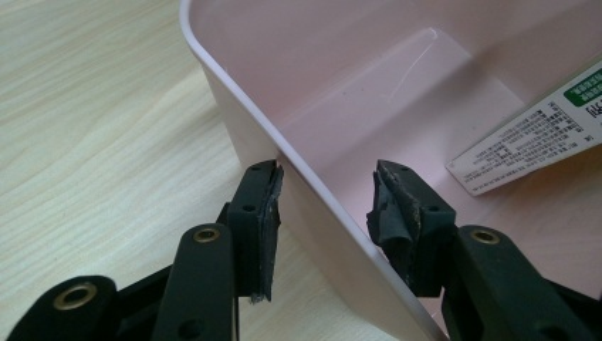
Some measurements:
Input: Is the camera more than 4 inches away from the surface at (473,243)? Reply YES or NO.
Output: NO
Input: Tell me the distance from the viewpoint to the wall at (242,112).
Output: about 3.3 inches
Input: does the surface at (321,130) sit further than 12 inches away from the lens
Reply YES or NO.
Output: NO
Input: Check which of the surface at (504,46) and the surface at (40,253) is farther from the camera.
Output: the surface at (504,46)
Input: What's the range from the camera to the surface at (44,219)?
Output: about 7.7 inches
